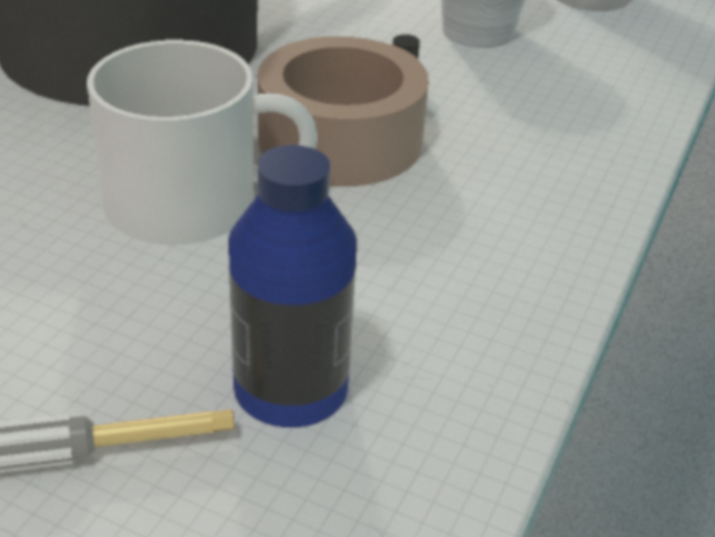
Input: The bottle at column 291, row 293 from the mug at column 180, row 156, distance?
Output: 15.3cm
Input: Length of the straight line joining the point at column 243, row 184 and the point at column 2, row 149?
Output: 17.6cm
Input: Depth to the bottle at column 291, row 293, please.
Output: 43.1cm
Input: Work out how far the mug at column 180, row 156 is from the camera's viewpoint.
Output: 55.0cm
